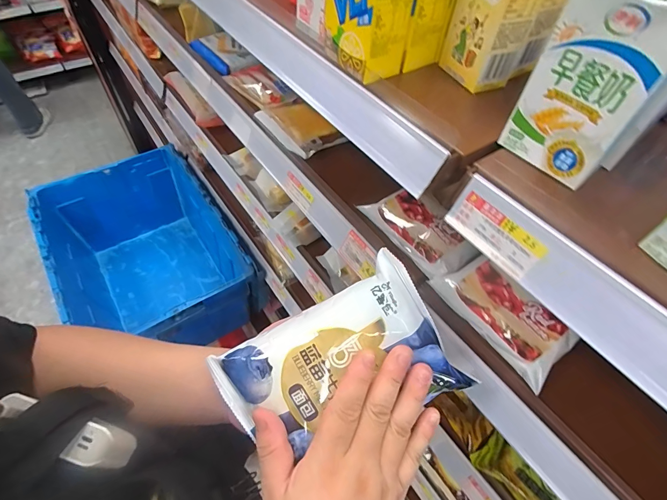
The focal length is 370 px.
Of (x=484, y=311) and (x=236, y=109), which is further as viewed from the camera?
(x=236, y=109)

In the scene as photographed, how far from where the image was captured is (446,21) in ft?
1.06

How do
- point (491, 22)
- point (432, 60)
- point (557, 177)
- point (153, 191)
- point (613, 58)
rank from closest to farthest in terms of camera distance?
point (613, 58)
point (557, 177)
point (491, 22)
point (432, 60)
point (153, 191)

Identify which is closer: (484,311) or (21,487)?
(21,487)

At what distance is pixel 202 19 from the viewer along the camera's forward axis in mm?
675

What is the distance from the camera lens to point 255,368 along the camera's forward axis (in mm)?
288

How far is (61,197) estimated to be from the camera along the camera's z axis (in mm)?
1097

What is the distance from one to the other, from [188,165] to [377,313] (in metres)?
1.07

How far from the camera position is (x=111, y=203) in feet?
4.00

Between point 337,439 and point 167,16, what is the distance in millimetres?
936

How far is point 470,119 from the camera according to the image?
1.107ft

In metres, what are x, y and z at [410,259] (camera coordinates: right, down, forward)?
(0.085, 0.010, 0.407)

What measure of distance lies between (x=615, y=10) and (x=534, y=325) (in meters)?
0.25

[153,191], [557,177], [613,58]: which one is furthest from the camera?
[153,191]

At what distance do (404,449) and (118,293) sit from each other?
117.5 cm

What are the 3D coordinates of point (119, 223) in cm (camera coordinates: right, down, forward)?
(-75.5, -9.2, 128.8)

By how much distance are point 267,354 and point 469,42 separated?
31.1cm

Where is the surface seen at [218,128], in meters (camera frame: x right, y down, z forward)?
(-0.277, -0.294, 0.882)

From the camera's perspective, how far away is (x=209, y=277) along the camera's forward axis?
121.7cm

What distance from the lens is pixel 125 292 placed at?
3.911ft

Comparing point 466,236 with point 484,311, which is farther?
point 484,311

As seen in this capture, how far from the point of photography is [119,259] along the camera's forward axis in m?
1.28

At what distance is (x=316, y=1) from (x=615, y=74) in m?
0.26
